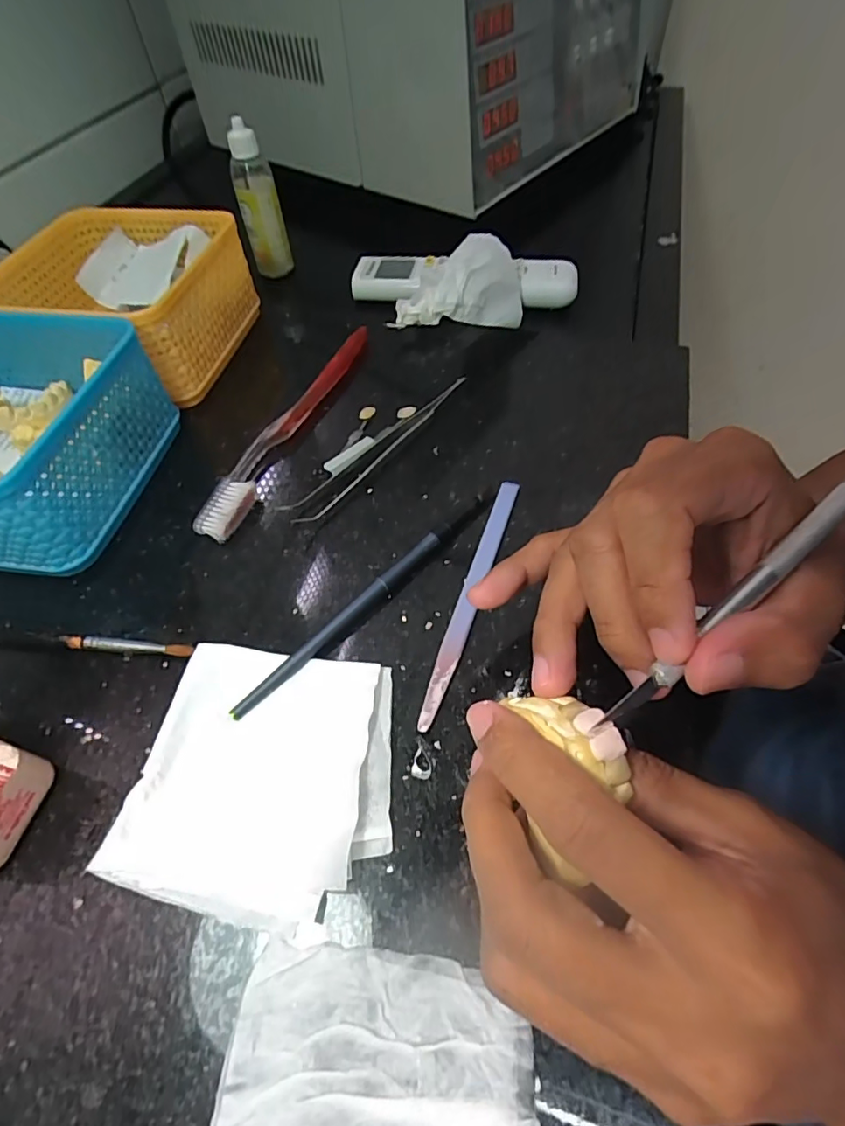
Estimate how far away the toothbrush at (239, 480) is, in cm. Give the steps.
Edges: (360, 327), (210, 539)
Actual size across the line of sight ≈ 15.5 cm
Size in pixels = √((360 - 210)² + (539 - 327)²) = 260 px
Focal length ≈ 520 px
Distance = focal length · actual size / size in pixels = 520 · 15.5 / 260 = 31.0 cm
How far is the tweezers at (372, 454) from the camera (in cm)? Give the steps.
Edges: (295, 524), (463, 376)
Actual size across the line of sight ≈ 12.8 cm
Size in pixels = √((463 - 295)² + (524 - 376)²) = 224 px
Distance = focal length · actual size / size in pixels = 520 · 12.8 / 224 = 29.7 cm
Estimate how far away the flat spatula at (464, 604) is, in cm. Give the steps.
Edges: (511, 482), (421, 734)
Actual size across the line of sight ≈ 12.5 cm
Size in pixels = √((511 - 421)² + (734 - 482)²) = 268 px
Distance = focal length · actual size / size in pixels = 520 · 12.5 / 268 = 24.3 cm
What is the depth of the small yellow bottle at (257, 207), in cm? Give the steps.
Edges: (237, 115), (277, 279)
Actual size across the line of sight ≈ 13.7 cm
Size in pixels = √((277 - 237)² + (279 - 115)²) = 169 px
Distance = focal length · actual size / size in pixels = 520 · 13.7 / 169 = 42.2 cm
